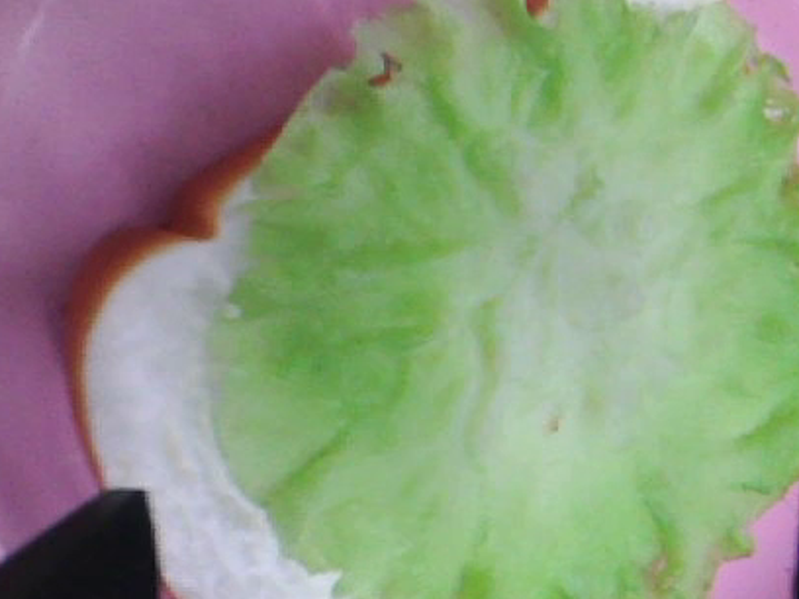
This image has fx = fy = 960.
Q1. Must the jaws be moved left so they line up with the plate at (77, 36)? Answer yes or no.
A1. Yes

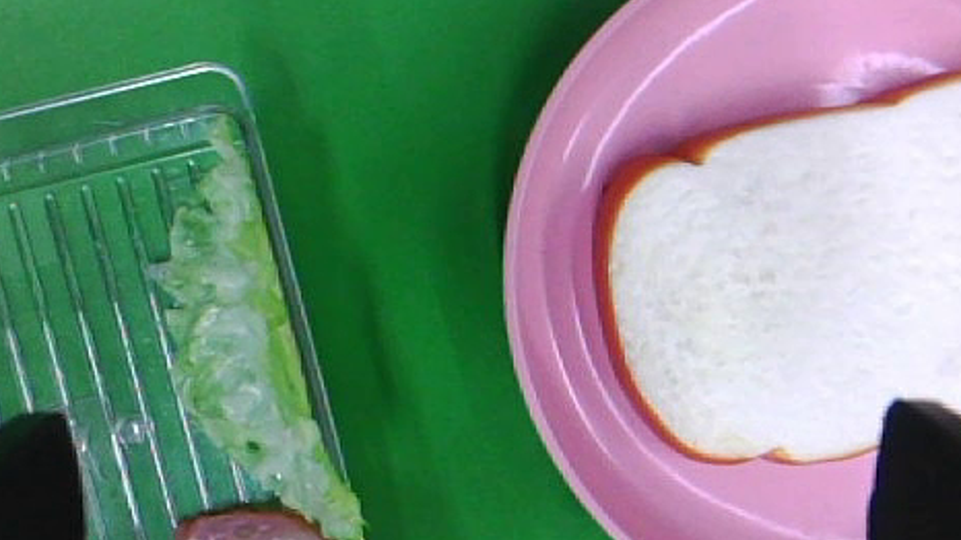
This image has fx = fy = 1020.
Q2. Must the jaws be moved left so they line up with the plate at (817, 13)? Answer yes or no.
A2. No

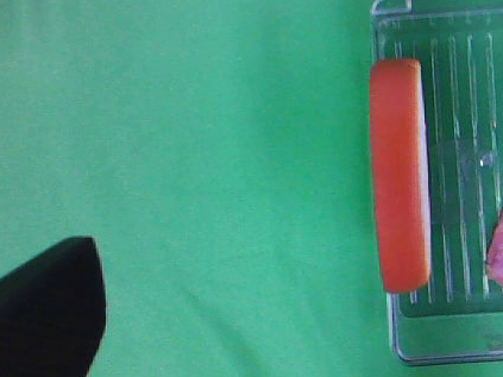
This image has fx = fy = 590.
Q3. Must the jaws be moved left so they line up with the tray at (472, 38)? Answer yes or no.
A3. No

